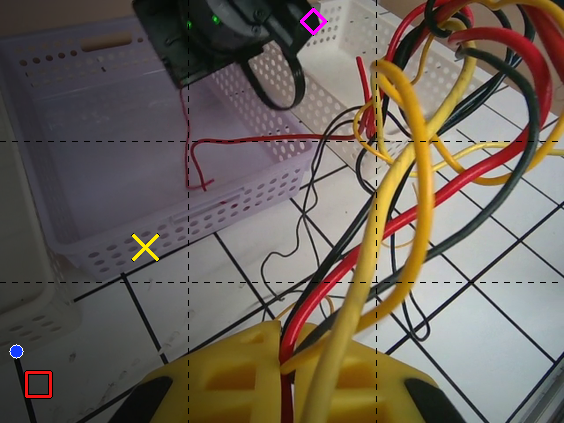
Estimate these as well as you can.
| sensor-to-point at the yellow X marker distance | 32 cm |
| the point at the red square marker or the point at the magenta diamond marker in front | the point at the magenta diamond marker |
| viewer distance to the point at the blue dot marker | 28 cm |
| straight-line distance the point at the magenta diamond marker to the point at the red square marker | 33 cm |
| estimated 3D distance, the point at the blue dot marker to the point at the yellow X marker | 13 cm |
